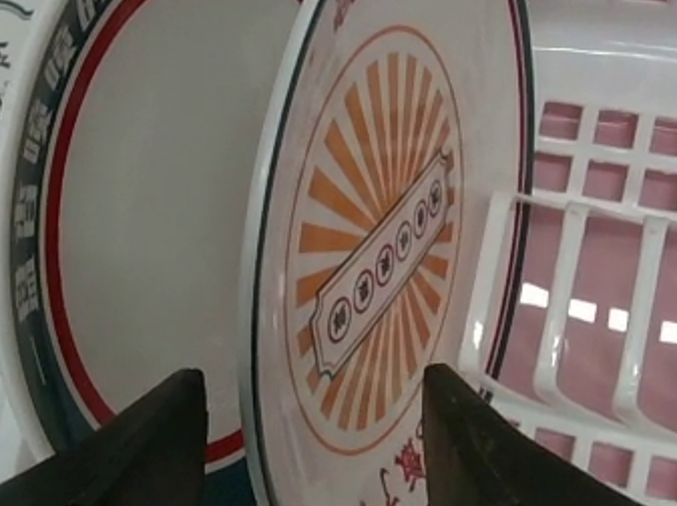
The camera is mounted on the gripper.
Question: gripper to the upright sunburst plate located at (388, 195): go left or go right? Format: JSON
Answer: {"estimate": "right"}

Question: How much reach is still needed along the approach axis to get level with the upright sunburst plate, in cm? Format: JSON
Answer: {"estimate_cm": 6.8}

